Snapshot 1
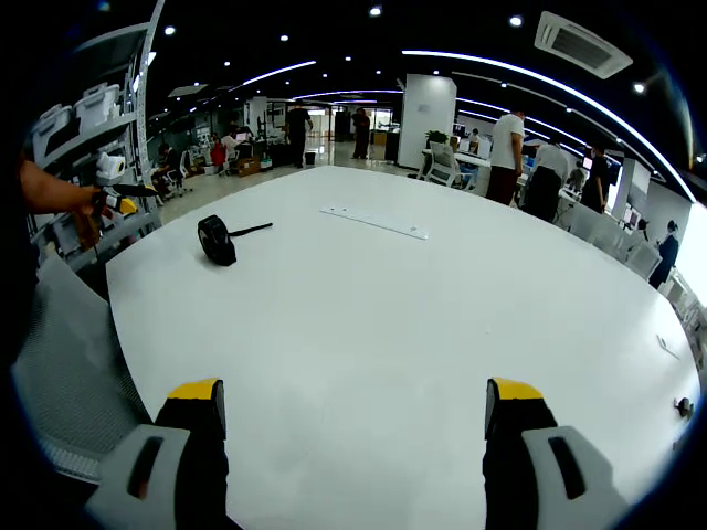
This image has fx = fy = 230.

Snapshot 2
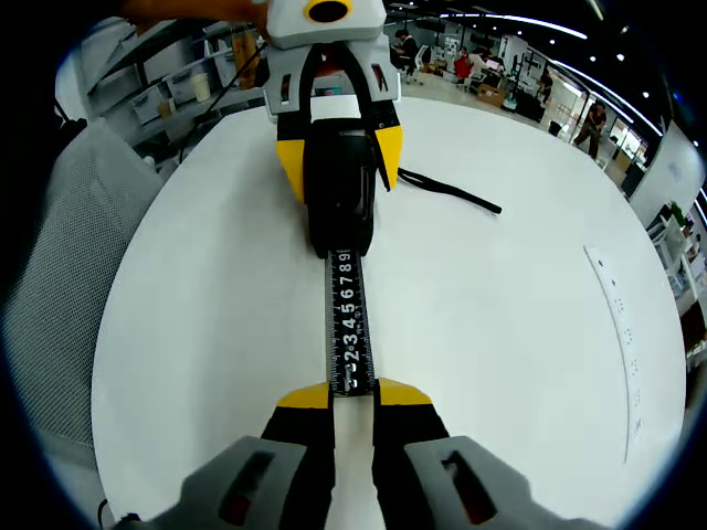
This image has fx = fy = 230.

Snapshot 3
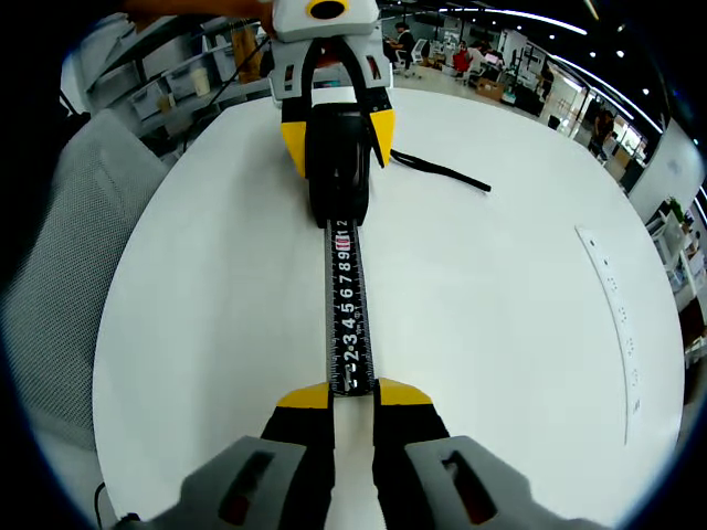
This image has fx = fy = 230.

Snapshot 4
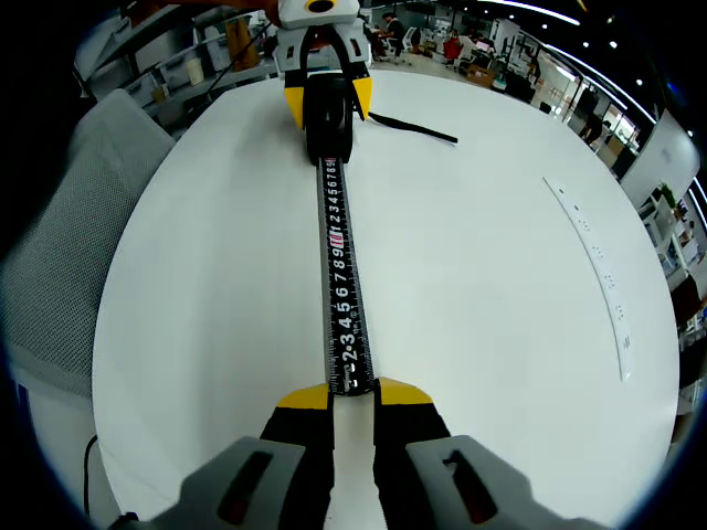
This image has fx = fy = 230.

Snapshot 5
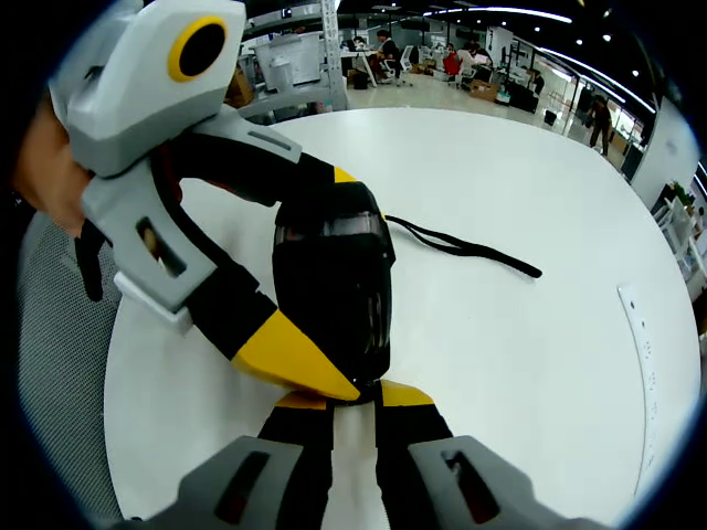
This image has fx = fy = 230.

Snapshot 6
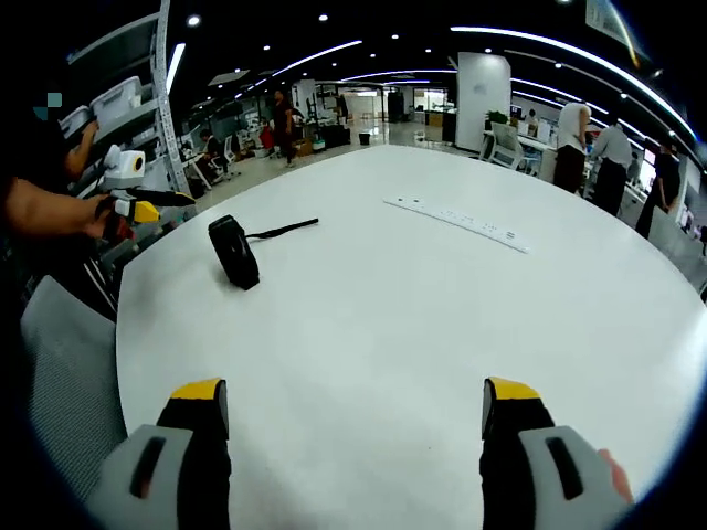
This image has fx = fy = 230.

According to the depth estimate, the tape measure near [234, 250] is 0.3 metres from the camera.
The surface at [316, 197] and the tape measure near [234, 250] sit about 0.3 metres from each other.
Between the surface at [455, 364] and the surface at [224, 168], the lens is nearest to the surface at [455, 364].
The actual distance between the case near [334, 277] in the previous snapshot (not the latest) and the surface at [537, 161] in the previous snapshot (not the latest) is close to 0.4 metres.
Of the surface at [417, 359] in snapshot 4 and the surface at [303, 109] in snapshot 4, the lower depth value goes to the surface at [417, 359] in snapshot 4.
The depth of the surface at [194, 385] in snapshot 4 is 0.1 metres.
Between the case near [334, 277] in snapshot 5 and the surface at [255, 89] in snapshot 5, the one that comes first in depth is the case near [334, 277] in snapshot 5.
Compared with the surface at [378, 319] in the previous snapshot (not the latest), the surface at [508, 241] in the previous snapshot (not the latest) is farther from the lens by 0.1 metres.
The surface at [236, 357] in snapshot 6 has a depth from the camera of 0.2 metres.
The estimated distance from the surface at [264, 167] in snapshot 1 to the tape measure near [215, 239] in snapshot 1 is 4.7 metres.
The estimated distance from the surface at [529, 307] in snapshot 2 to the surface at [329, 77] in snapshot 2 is 1.0 metres.
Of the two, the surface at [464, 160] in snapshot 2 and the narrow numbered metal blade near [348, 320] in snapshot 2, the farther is the surface at [464, 160] in snapshot 2.
